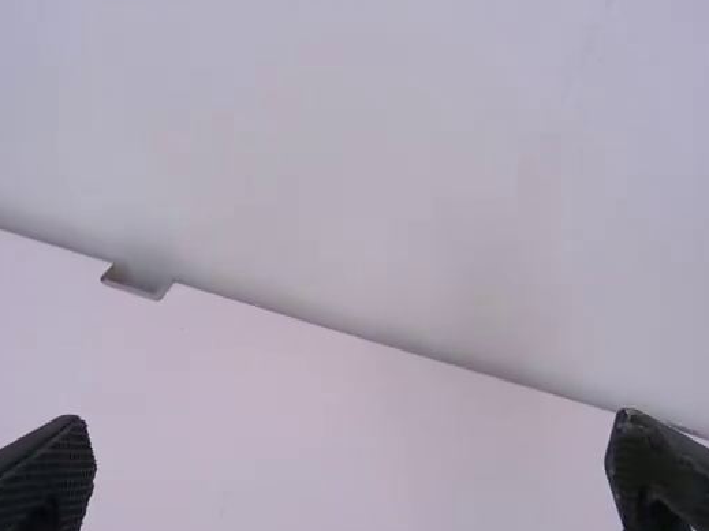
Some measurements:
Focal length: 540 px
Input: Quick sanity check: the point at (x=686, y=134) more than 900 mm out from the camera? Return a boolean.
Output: false
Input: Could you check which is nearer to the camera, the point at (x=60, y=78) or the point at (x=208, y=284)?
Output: the point at (x=60, y=78)
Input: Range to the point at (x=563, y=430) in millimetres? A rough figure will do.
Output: 516 mm
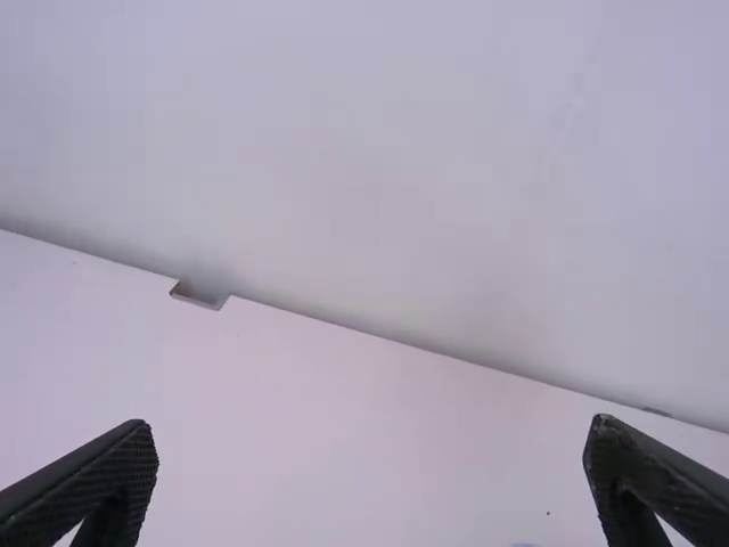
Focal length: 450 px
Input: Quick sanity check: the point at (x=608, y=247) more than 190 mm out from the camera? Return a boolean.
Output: true
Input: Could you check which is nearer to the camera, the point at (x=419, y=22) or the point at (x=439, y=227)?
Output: the point at (x=419, y=22)
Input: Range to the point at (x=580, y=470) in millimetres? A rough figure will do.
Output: 452 mm
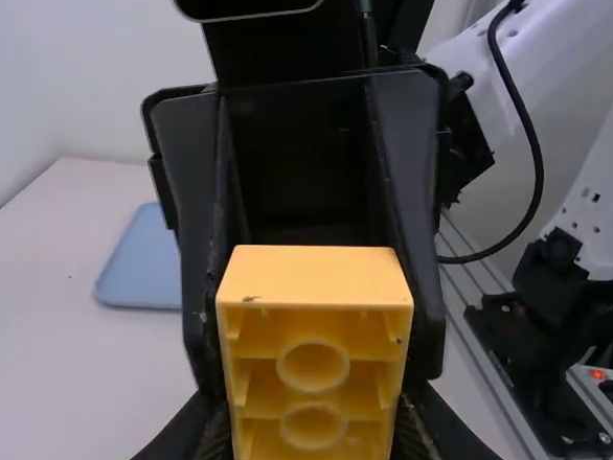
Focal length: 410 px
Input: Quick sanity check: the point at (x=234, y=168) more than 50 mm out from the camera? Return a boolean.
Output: true
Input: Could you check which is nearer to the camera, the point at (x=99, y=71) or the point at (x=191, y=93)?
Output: the point at (x=191, y=93)
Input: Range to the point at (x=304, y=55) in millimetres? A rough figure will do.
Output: 133 mm
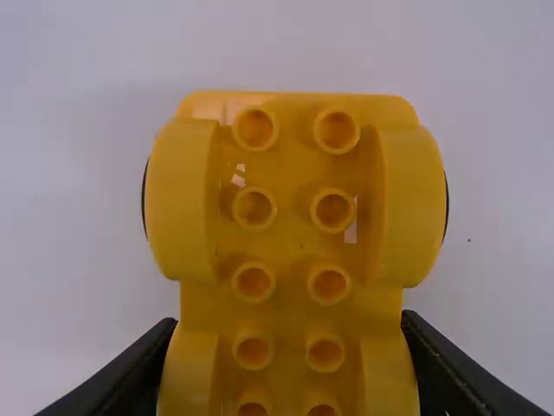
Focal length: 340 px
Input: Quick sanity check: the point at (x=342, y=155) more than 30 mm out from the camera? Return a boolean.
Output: true
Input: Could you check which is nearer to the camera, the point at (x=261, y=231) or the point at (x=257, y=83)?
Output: the point at (x=261, y=231)
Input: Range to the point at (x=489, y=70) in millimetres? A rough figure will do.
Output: 108 mm
